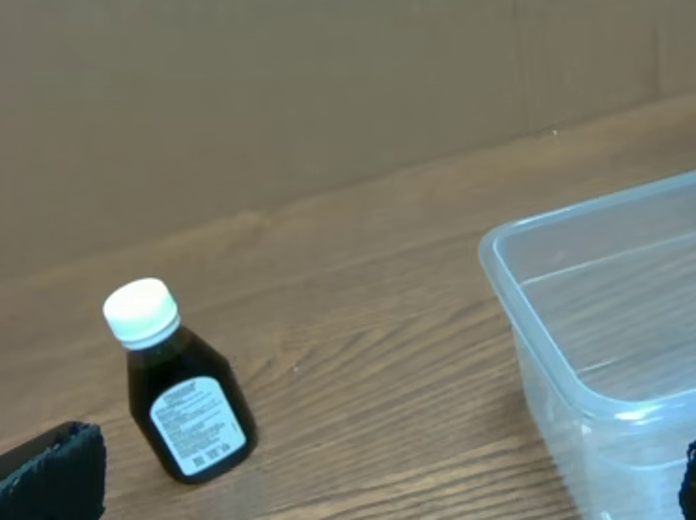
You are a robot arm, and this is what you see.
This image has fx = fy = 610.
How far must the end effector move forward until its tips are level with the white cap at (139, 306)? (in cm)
16.5
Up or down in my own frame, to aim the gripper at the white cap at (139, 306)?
down
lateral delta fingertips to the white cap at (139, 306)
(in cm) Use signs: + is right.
-11.6
